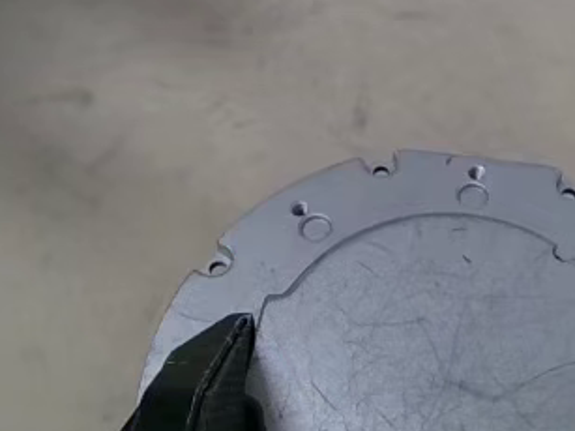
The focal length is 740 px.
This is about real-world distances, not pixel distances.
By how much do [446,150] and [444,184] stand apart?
56 millimetres

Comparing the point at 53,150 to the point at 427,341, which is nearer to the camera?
the point at 427,341

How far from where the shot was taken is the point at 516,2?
19.7 centimetres

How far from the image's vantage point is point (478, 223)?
0.109m

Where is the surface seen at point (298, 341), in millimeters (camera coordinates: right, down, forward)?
(2, 17, 102)

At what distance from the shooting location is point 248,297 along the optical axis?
0.354 feet

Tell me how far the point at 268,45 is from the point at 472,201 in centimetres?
9.8

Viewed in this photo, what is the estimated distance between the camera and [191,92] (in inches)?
7.36

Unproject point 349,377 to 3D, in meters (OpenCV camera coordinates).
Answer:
(0.008, 0.021, 0.097)

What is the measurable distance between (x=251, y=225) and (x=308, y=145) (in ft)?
0.200

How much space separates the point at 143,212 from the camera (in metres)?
0.165

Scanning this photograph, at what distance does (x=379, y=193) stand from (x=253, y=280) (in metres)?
0.024

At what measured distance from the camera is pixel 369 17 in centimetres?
19.9

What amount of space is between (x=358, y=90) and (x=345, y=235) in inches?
3.11

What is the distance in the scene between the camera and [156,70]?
0.634 ft

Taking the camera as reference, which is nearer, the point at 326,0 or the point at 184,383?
the point at 184,383

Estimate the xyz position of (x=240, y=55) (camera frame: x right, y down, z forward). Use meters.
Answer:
(-0.012, -0.041, 0.194)

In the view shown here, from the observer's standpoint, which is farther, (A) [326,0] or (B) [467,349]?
(A) [326,0]

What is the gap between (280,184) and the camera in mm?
167

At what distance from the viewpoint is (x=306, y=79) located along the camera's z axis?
18.6 centimetres

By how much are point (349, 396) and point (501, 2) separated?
140mm
